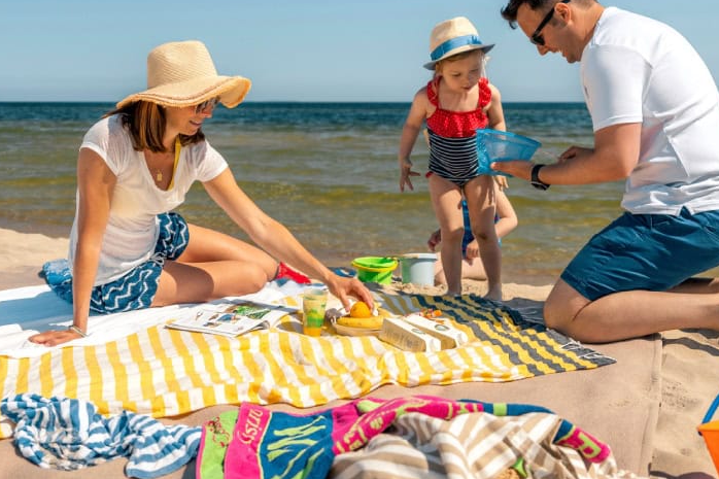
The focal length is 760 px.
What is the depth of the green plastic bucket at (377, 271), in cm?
547.3
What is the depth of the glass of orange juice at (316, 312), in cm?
414.1
